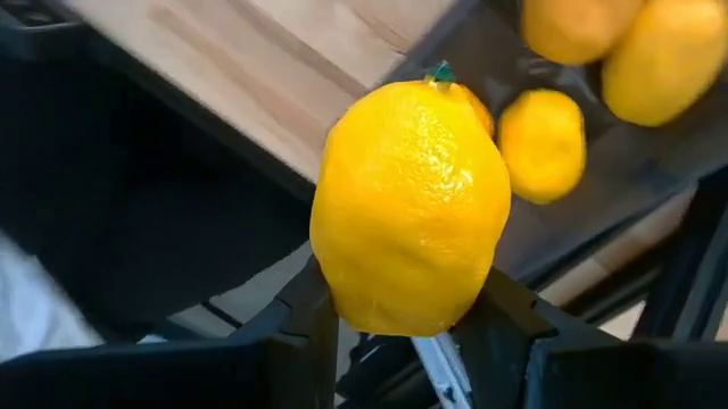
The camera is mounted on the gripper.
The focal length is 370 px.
What's the real length of the lemon near [411, 210], longest dimension?
A) 0.028 m
B) 0.062 m
B
